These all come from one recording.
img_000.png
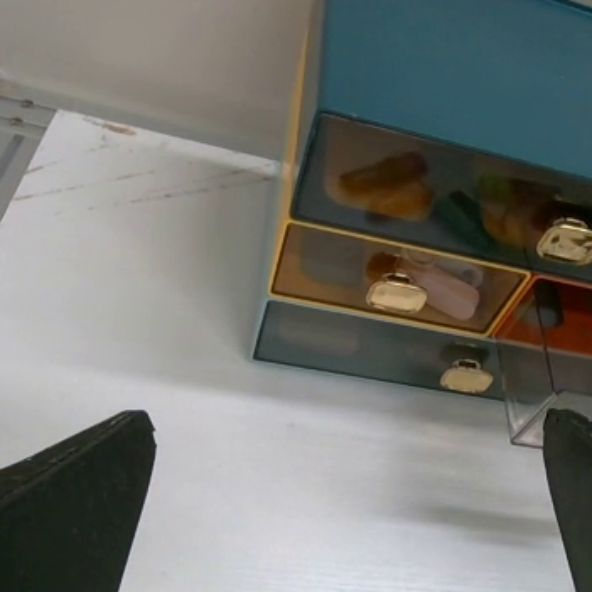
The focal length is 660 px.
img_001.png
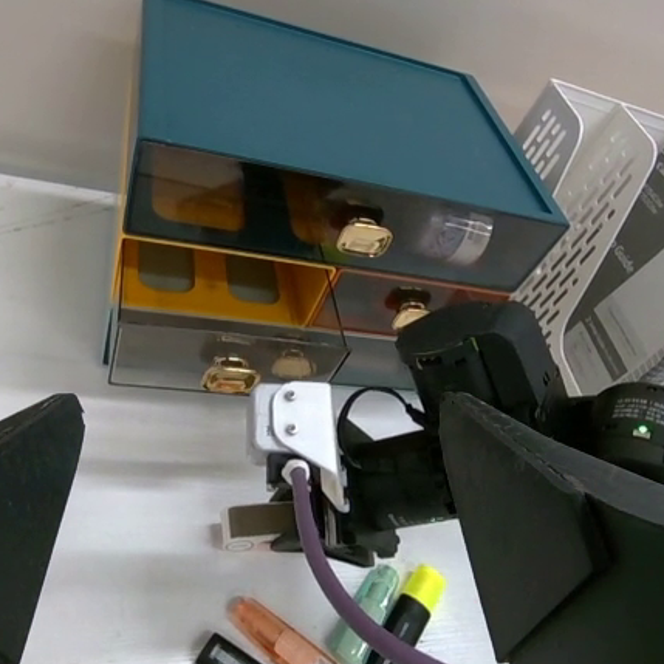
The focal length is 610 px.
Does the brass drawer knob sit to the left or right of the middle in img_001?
left
